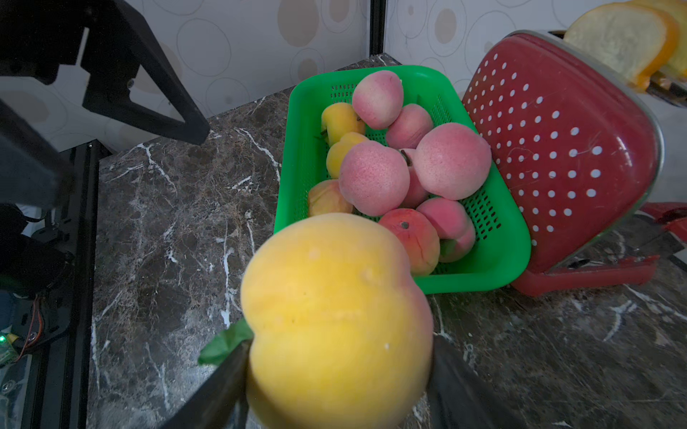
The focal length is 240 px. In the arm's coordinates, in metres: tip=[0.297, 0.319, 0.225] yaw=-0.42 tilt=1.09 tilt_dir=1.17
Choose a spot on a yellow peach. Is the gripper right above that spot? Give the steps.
Yellow peach: pixel (334, 315)
Going straight down, the gripper lands at: (343, 349)
Offset right in the image ~ -0.002 m
Offset up in the image ~ 0.004 m
Image right, in the arm's axes = (cos(yaw), sin(yaw)) = (cos(-0.42), sin(-0.42)) = (0.913, -0.408)
Image up, in the arm's axes = (-sin(yaw), cos(yaw)) = (0.408, 0.913)
Move = offset right * image right + offset up * image up = -0.002 * (0.913, -0.408) + 0.004 * (0.408, 0.913) = (0.000, 0.004) m
Goal = tip + move = (0.297, 0.319) + (0.000, 0.004) = (0.297, 0.323) m
Distance to move = sqrt(0.000**2 + 0.004**2) = 0.004 m
Lined up (within 0.02 m)? 0.004 < 0.02, so yes
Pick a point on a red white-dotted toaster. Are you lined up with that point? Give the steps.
Red white-dotted toaster: pixel (557, 148)
Going straight down, the gripper lands at: (343, 349)
Offset right in the image ~ 0.195 m
Offset up in the image ~ 0.161 m
Image right, in the arm's axes = (cos(yaw), sin(yaw)) = (cos(-0.42), sin(-0.42)) = (0.913, -0.408)
Image up, in the arm's axes = (-sin(yaw), cos(yaw)) = (0.408, 0.913)
Move = offset right * image right + offset up * image up = 0.195 * (0.913, -0.408) + 0.161 * (0.408, 0.913) = (0.244, 0.067) m
Goal = tip + move = (0.297, 0.319) + (0.244, 0.067) = (0.541, 0.386) m
Distance to move = sqrt(0.244**2 + 0.067**2) = 0.253 m
Lined up (within 0.02 m)? 0.253 >= 0.02, so no
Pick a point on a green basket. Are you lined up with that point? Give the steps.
Green basket: pixel (515, 241)
Going straight down, the gripper lands at: (343, 349)
Offset right in the image ~ 0.169 m
Offset up in the image ~ 0.106 m
Image right, in the arm's axes = (cos(yaw), sin(yaw)) = (cos(-0.42), sin(-0.42)) = (0.913, -0.408)
Image up, in the arm's axes = (-sin(yaw), cos(yaw)) = (0.408, 0.913)
Move = offset right * image right + offset up * image up = 0.169 * (0.913, -0.408) + 0.106 * (0.408, 0.913) = (0.198, 0.028) m
Goal = tip + move = (0.297, 0.319) + (0.198, 0.028) = (0.495, 0.347) m
Distance to move = sqrt(0.198**2 + 0.028**2) = 0.200 m
Lined up (within 0.02 m)? 0.200 >= 0.02, so no
